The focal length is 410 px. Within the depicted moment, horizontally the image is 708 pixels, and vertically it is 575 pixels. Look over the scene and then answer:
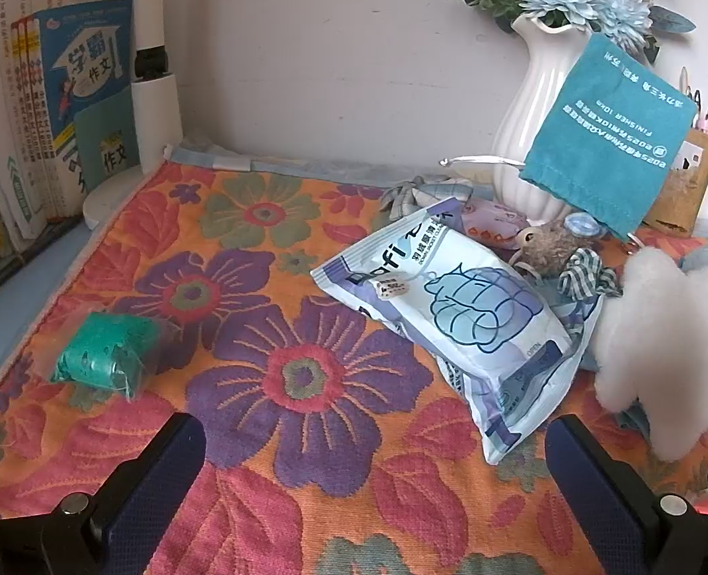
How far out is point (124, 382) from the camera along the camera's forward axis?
0.15 m

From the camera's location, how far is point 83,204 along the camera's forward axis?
32.5 cm

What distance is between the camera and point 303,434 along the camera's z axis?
0.16 m

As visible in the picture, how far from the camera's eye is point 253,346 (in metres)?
0.20

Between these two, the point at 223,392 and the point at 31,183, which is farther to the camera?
the point at 31,183

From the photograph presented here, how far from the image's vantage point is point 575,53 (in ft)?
0.74

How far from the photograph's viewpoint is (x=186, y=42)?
0.35 metres

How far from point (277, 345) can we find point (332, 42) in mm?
309

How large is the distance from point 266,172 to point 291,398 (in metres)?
0.24

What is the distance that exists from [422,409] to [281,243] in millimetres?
156

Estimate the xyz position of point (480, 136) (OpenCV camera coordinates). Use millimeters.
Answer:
(129, -158, 392)

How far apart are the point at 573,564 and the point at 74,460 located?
0.21 m

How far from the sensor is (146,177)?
0.32 metres

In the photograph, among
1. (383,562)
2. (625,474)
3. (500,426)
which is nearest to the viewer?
(625,474)

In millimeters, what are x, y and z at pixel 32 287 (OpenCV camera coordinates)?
(-252, -2, 248)

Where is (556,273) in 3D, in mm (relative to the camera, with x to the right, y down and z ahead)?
(124, -9, 230)

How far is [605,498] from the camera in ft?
0.22

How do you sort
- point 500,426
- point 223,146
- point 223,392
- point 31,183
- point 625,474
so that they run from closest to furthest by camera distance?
point 625,474 < point 500,426 < point 223,392 < point 31,183 < point 223,146

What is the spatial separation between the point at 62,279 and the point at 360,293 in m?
0.21

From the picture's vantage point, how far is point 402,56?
13.92 inches

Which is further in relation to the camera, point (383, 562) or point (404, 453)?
point (404, 453)

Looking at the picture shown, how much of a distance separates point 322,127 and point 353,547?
0.39 meters
